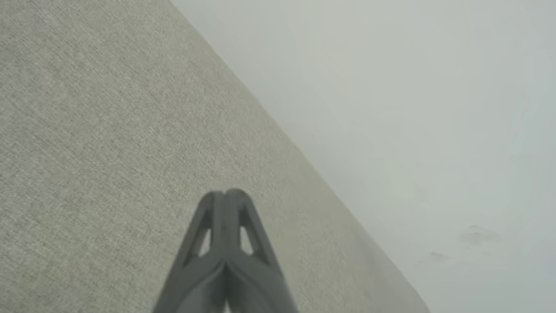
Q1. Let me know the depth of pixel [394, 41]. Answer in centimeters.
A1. Roughly 62.7 centimeters.

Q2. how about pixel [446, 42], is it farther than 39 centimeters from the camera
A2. Yes.

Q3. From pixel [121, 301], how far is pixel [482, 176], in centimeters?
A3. Roughly 74.6 centimeters.

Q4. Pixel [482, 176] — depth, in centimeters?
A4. Roughly 77.8 centimeters.

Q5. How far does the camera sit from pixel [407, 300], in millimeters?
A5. Roughly 562 millimeters.

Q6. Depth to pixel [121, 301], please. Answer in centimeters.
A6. Roughly 19.2 centimeters.

